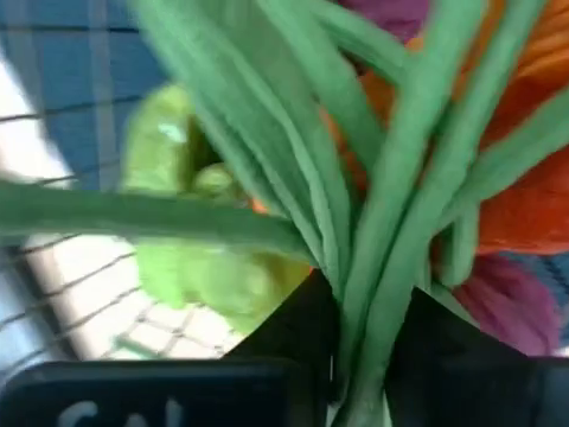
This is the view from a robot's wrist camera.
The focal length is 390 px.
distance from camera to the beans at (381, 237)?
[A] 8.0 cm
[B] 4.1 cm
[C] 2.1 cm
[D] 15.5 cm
[A] 8.0 cm
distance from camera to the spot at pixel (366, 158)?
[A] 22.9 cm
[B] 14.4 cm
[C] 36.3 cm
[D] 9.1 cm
[D] 9.1 cm
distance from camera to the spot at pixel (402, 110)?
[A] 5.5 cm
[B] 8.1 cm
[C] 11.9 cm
[B] 8.1 cm
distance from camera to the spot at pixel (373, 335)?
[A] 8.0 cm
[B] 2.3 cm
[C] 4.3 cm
[A] 8.0 cm
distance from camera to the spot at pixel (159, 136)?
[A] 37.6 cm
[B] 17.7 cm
[B] 17.7 cm
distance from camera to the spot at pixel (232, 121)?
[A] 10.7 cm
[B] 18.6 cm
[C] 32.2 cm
[A] 10.7 cm
